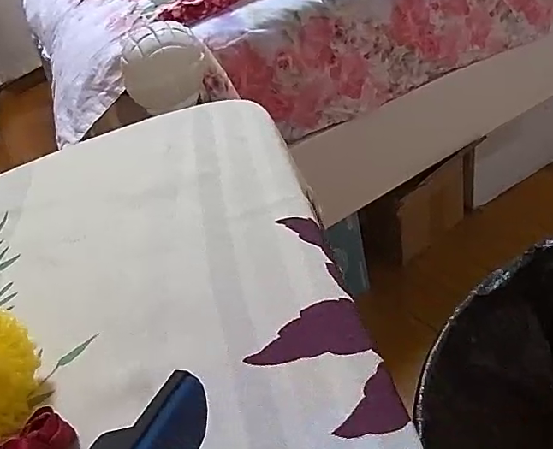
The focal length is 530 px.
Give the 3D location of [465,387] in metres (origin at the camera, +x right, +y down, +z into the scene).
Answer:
(0.094, 0.084, 0.249)

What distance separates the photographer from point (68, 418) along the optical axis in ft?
0.599

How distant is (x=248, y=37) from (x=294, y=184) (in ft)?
1.277

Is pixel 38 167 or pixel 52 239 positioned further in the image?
pixel 38 167

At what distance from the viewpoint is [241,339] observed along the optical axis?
198 millimetres

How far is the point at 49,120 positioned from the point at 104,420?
2.293 m

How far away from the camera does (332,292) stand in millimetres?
211

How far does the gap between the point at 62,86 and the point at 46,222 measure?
0.388m

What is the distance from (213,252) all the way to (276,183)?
0.185 ft

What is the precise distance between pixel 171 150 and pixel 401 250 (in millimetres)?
772

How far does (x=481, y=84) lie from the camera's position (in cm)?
86.8

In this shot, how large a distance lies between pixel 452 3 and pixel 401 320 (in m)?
0.578

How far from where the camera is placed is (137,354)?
0.201m

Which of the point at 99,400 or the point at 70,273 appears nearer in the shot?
the point at 99,400

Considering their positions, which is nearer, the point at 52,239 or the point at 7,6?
the point at 52,239

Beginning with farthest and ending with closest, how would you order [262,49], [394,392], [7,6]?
[7,6] → [262,49] → [394,392]

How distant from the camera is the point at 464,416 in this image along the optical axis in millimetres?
240

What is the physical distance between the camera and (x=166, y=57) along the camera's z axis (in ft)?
1.703

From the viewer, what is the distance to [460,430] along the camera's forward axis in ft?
0.766

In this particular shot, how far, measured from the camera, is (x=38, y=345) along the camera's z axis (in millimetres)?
216

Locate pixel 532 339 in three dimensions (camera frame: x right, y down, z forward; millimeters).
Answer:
(149, 69, 282)

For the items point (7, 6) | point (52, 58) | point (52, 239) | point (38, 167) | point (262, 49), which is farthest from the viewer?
point (7, 6)

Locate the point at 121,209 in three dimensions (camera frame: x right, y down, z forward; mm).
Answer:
(-86, -9, 283)
